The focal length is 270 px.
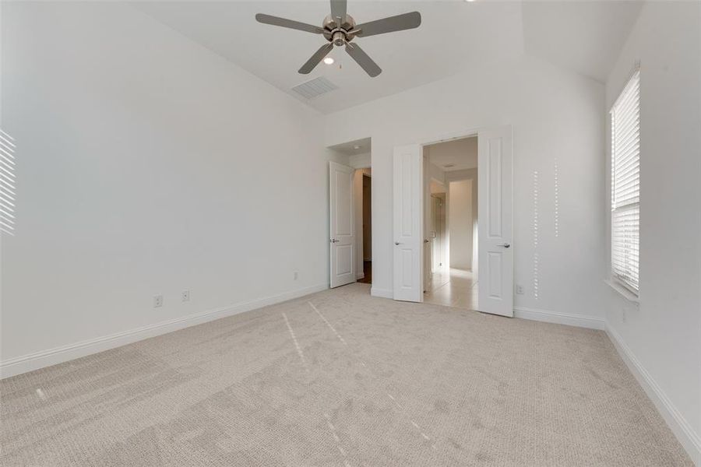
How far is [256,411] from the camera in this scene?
5.30ft

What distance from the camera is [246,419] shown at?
154 centimetres

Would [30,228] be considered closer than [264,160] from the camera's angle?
Yes

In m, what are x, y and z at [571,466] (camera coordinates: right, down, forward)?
(0.99, 1.04, 1.22)

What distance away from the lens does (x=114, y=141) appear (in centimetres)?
255

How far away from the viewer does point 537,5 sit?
94.8 inches

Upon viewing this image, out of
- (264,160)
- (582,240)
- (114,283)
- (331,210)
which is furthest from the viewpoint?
(331,210)

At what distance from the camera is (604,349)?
95.7 inches

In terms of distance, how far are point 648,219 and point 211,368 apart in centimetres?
331

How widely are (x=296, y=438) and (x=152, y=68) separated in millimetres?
3562

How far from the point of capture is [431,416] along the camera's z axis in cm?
156

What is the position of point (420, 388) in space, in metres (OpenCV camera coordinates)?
(0.48, 1.05, 1.84)

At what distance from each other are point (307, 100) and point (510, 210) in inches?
137

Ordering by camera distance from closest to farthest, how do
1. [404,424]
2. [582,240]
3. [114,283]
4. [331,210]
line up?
[404,424] → [114,283] → [582,240] → [331,210]

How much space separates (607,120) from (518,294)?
2.12 m

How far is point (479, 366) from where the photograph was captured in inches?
84.4

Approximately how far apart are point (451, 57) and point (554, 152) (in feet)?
5.58

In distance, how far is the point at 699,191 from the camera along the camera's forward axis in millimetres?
1277

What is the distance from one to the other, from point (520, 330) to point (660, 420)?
1.41 metres

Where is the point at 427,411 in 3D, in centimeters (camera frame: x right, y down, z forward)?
(45, 105, 161)

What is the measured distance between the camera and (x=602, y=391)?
1.79 meters

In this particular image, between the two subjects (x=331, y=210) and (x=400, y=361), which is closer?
(x=400, y=361)

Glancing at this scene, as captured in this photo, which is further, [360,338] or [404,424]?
[360,338]
